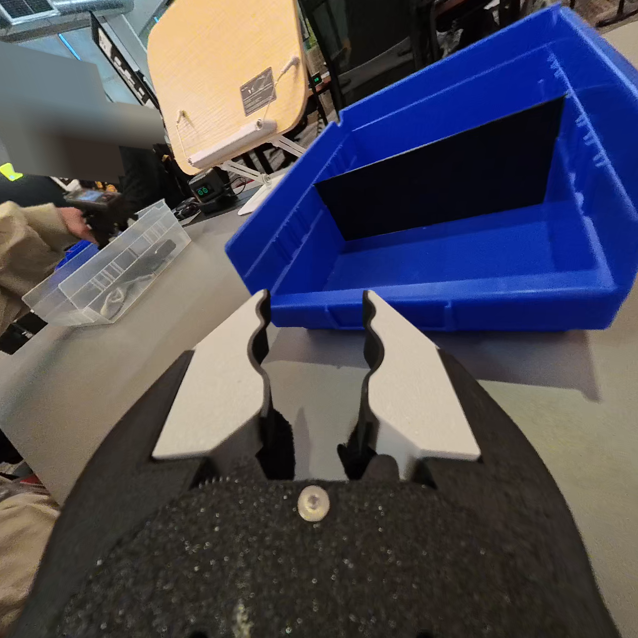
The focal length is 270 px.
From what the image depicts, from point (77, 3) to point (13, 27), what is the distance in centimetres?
106.4

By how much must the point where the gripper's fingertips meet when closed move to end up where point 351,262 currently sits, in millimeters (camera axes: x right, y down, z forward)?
(35, -46, 136)

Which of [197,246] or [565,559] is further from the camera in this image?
[197,246]

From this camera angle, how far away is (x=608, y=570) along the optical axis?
0.10 meters

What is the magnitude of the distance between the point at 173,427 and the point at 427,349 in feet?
0.26

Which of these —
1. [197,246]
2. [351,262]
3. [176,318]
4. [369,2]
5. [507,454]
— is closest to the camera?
[507,454]

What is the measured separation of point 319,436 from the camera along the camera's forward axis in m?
0.18

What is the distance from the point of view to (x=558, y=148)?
186mm

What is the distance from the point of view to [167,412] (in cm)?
7.1

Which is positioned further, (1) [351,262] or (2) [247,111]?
(2) [247,111]

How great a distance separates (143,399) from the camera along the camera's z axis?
0.243ft

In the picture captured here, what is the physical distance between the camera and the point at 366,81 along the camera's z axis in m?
1.46

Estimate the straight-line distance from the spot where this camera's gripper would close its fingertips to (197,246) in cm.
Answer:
55.2

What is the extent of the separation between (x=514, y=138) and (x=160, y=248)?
2.049 ft

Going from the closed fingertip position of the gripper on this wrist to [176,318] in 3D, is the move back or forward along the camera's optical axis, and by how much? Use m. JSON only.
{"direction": "forward", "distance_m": 0.247}

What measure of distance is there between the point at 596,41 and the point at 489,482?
0.23 meters

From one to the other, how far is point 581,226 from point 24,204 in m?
4.38

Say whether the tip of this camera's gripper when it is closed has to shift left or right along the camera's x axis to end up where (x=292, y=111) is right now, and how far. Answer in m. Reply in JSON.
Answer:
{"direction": "left", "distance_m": 0.038}

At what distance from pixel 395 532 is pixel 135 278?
63.6cm

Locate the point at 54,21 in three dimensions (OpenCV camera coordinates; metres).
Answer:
(-3.555, -4.002, 3.600)

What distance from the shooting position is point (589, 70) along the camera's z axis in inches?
5.71

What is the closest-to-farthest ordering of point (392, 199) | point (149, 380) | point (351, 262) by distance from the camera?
point (392, 199) → point (351, 262) → point (149, 380)

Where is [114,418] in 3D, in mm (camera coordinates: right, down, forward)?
(-226, 110, 296)

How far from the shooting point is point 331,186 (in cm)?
27.1

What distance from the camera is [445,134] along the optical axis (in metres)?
0.32

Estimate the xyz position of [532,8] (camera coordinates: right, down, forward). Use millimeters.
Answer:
(1170, -1707, 1470)

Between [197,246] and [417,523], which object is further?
[197,246]
